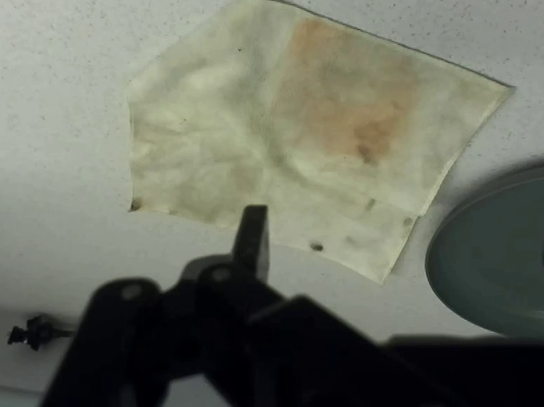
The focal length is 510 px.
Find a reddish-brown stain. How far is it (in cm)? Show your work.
Location: (348, 84)
Opposite edges: (286, 74), (409, 115)
Apparent size = sqrt((409 - 286)^2 + (115 - 74)^2) = 130 px
True size: about 10.4 cm
Distance = focal length * true size / apparent size = 510 * 10.4 / 130 = 40.8 cm
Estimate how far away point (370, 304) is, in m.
0.63
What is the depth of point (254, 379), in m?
0.10
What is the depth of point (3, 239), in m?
0.67
